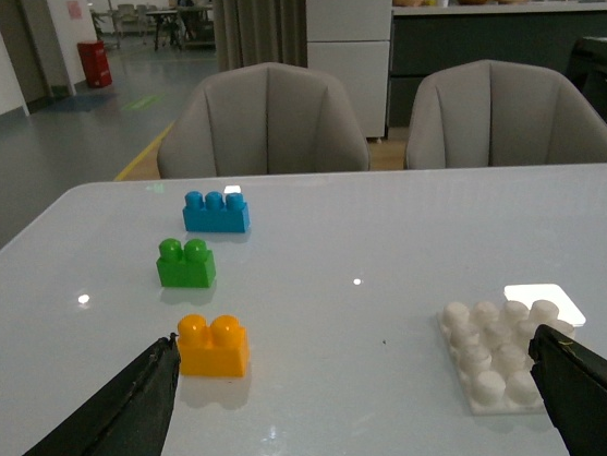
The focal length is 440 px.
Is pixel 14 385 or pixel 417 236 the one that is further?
pixel 417 236

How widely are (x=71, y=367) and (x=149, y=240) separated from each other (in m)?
0.26

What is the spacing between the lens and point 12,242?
2.244 ft

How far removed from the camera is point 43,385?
0.42m

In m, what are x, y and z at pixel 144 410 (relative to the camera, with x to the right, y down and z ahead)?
(-0.030, 0.035, 0.081)

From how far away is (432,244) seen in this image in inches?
25.04

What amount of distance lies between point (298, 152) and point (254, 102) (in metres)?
0.15

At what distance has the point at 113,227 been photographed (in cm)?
71.6

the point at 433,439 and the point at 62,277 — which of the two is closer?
the point at 433,439

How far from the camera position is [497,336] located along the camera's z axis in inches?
16.50

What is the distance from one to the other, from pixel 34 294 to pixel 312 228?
395 mm

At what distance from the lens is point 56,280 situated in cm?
58.4

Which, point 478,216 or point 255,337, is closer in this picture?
point 255,337

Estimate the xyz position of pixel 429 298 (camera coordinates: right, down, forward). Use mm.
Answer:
(153, 85, 523)

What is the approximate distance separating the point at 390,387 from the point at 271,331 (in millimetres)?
143

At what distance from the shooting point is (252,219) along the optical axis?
72.1 centimetres

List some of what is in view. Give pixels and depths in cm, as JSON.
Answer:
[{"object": "yellow block", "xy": [213, 344], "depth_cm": 40.6}]

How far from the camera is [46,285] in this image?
0.57 meters
